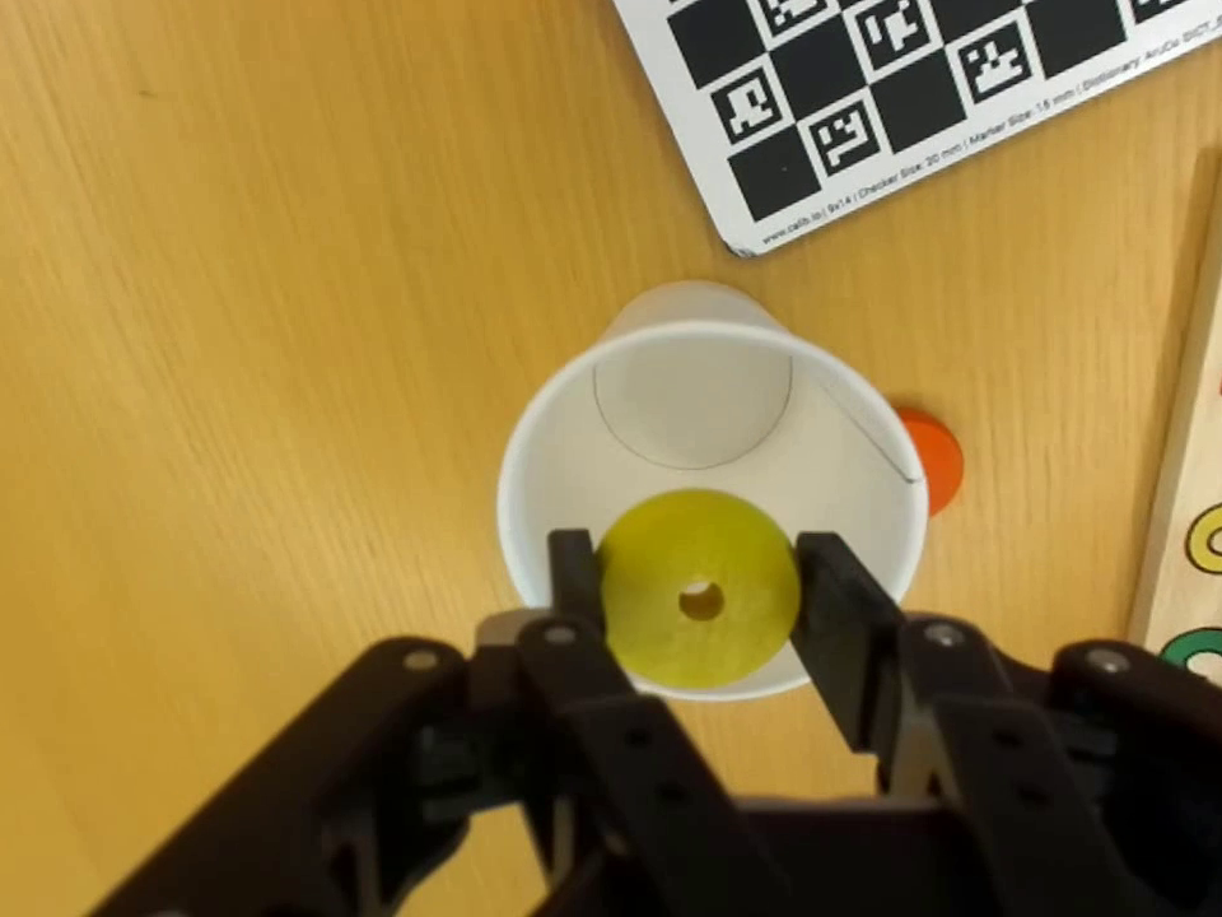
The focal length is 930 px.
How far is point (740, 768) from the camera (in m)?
0.351
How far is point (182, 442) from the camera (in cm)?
32.8
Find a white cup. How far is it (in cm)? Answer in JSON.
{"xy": [690, 409], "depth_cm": 29.0}
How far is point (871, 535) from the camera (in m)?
0.216
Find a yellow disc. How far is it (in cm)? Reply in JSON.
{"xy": [686, 540], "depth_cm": 15.8}
